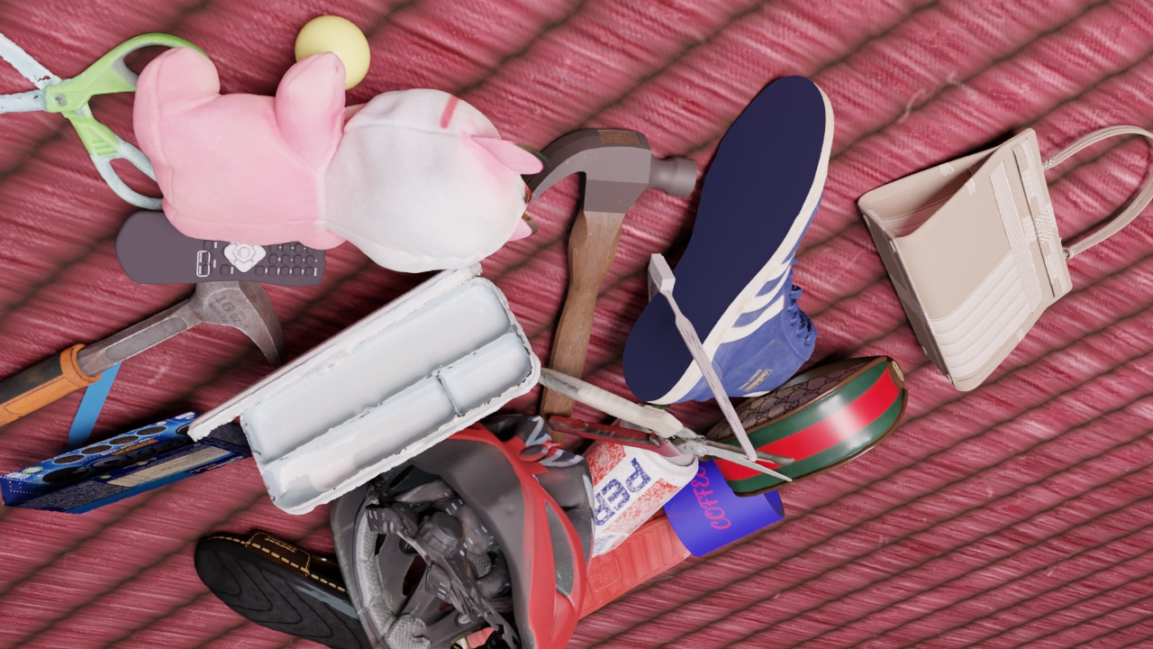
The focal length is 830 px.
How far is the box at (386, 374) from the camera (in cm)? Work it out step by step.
Edge pixels: (191, 437), (480, 268)
Physical size across the line of sight ≈ 21.5 cm
Size in pixels = √((480 - 191)² + (437 - 268)²) = 335 px
Distance = focal length × physical size / size in pixels = 830 × 21.5 / 335 = 53.3 cm
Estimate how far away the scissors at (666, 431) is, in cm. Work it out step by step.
Edge pixels: (539, 380), (790, 464)
Physical size across the line of sight ≈ 19.2 cm
Size in pixels = √((790 - 539)² + (464 - 380)²) = 265 px
Distance = focal length × physical size / size in pixels = 830 × 19.2 / 265 = 60.1 cm
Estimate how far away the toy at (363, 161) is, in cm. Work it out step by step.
Edge pixels: (134, 103), (542, 169)
Physical size across the line of sight ≈ 23.0 cm
Size in pixels = √((542 - 134)² + (169 - 103)²) = 413 px
Distance = focal length × physical size / size in pixels = 830 × 23.0 / 413 = 46.2 cm
